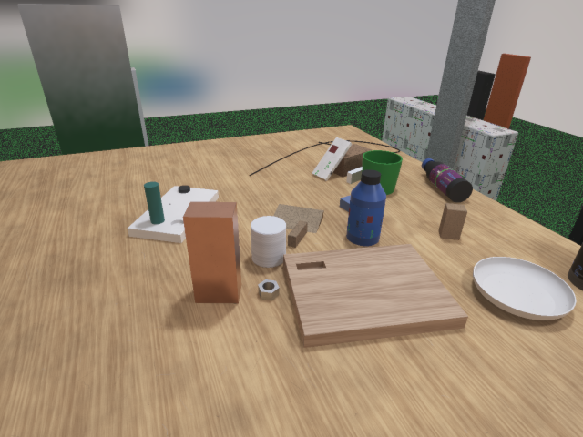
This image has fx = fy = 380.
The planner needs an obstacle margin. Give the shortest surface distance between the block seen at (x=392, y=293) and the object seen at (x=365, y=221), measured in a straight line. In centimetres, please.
approx. 3.1 centimetres
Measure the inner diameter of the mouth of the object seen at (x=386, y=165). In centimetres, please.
approx. 7.6 centimetres
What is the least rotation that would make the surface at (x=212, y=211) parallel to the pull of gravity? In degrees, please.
approx. 89°
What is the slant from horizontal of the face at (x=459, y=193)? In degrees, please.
approx. 90°
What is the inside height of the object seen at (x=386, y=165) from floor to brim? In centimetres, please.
approx. 6.5 centimetres
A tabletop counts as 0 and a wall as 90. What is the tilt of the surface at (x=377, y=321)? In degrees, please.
approx. 1°
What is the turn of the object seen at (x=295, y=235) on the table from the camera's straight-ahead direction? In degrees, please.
approx. 22°
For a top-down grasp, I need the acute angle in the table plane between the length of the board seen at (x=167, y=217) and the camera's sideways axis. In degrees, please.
approx. 79°
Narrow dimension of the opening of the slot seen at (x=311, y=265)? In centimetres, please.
approx. 1.6 centimetres
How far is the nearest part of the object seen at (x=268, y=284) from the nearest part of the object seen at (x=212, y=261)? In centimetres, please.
approx. 2.4 centimetres
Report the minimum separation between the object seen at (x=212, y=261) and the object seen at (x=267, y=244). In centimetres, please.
approx. 4.9 centimetres
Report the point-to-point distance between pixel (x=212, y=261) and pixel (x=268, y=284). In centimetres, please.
approx. 9.3 centimetres
